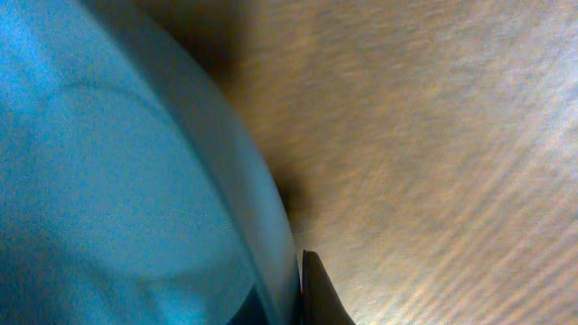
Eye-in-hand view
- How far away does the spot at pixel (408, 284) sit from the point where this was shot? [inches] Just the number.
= 4.0
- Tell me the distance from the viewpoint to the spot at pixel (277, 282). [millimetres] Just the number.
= 66
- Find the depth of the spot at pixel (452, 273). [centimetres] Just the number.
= 9.5
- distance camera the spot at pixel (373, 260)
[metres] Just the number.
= 0.103
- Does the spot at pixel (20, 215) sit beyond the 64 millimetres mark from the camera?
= Yes.
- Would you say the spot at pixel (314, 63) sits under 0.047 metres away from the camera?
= No.
